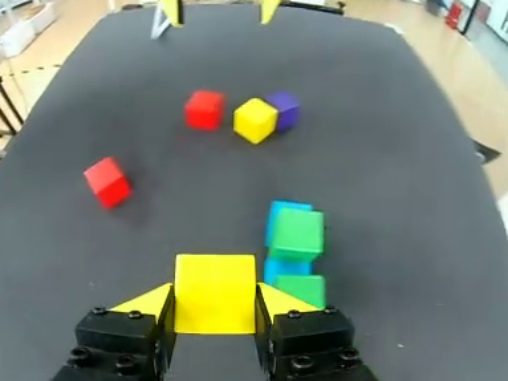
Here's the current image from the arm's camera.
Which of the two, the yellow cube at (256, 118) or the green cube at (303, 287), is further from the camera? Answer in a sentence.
Of the yellow cube at (256, 118) and the green cube at (303, 287), the one farther from the camera is the yellow cube.
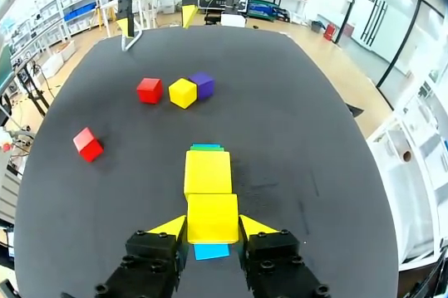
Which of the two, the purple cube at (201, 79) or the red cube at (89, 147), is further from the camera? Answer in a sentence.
Of the purple cube at (201, 79) and the red cube at (89, 147), the one farther from the camera is the purple cube.
